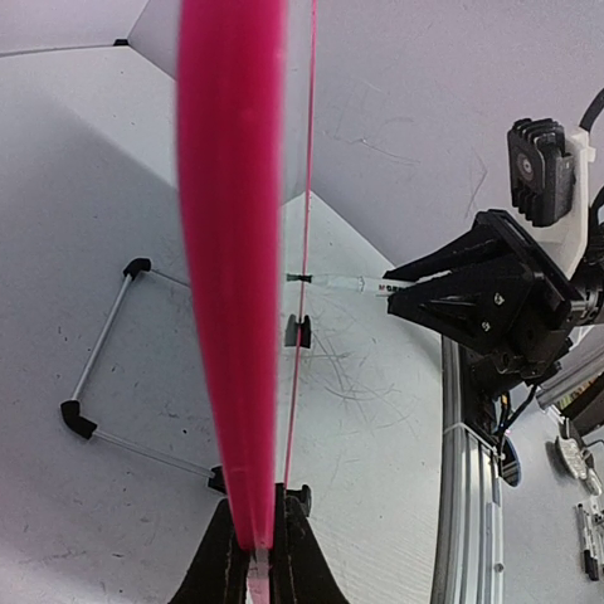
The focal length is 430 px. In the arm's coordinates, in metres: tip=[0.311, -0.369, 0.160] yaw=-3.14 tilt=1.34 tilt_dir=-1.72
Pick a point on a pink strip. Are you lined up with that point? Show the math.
Pink strip: pixel (238, 364)
Where the gripper would land, going straight down: (98, 579)
Error right in the picture ≈ -0.041 m, after correcting for the viewing angle (in raw pixels, the point is right of the landing spot)
Error up in the picture ≈ -0.012 m, after correcting for the viewing angle (in raw pixels, the point is above the landing spot)
Picture right, in the arm's axes = (cos(yaw), sin(yaw)) = (cos(-3.14), sin(-3.14)) = (-1.000, -0.002)
Picture up, in the arm's axes = (-sin(yaw), cos(yaw)) = (0.002, -1.000)
Move = error right × picture right + error up × picture up = -0.041 × (-1.000, -0.002) + (-0.012) × (0.002, -1.000) = (0.041, 0.012) m
New position = tip + move = (0.311, -0.369) + (0.041, 0.012) = (0.352, -0.357) m
Distance to move = √(0.041² + 0.012²) = 0.043 m
Lined up (within 0.02 m)? 0.043 ≥ 0.02, so no
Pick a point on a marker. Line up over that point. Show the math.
Marker: pixel (383, 288)
Where the gripper would land, going straight down: (98, 579)
Error right in the picture ≈ 0.079 m
Error up in the picture ≈ 0.138 m
Picture right, in the arm's axes = (cos(yaw), sin(yaw)) = (cos(-3.14), sin(-3.14)) = (-1.000, -0.002)
Picture up, in the arm's axes = (-sin(yaw), cos(yaw)) = (0.002, -1.000)
Move = error right × picture right + error up × picture up = 0.079 × (-1.000, -0.002) + 0.138 × (0.002, -1.000) = (-0.079, -0.138) m
New position = tip + move = (0.311, -0.369) + (-0.079, -0.138) = (0.232, -0.507) m
Distance to move = √((-0.079)² + (-0.138)²) = 0.159 m
Already lined up (within 0.02 m)? 0.159 ≥ 0.02, so no
